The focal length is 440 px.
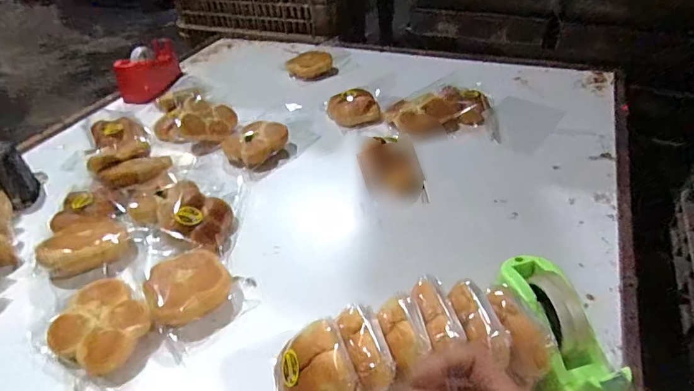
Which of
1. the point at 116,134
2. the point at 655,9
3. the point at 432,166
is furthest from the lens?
the point at 655,9

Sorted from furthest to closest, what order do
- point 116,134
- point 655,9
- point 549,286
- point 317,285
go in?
point 655,9 > point 116,134 > point 317,285 > point 549,286

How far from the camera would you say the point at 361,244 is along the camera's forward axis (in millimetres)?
766

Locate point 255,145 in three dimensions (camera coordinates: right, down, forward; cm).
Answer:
(-18.7, -10.2, 91.3)

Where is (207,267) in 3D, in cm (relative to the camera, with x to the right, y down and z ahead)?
(-20.3, 10.5, 64.7)

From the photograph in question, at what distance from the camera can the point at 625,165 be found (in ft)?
2.82

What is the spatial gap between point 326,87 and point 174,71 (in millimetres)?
476

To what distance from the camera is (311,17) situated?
4.944ft

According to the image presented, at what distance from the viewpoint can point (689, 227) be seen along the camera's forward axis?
0.96 metres

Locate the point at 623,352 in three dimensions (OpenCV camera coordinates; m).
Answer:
(0.353, 0.200, 0.566)

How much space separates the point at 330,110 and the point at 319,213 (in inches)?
13.25

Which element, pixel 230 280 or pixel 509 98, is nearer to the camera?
pixel 230 280

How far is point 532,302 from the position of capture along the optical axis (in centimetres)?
50.7

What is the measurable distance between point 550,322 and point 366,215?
37.6cm

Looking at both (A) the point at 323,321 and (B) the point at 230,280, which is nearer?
(A) the point at 323,321

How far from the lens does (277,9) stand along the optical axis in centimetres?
153.2

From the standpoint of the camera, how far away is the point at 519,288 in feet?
1.72

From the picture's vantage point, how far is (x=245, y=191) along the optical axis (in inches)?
33.29

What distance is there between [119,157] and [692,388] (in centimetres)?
122.7

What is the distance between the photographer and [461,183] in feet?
2.78

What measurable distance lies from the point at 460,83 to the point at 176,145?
0.71m

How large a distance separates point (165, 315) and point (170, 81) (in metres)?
0.87
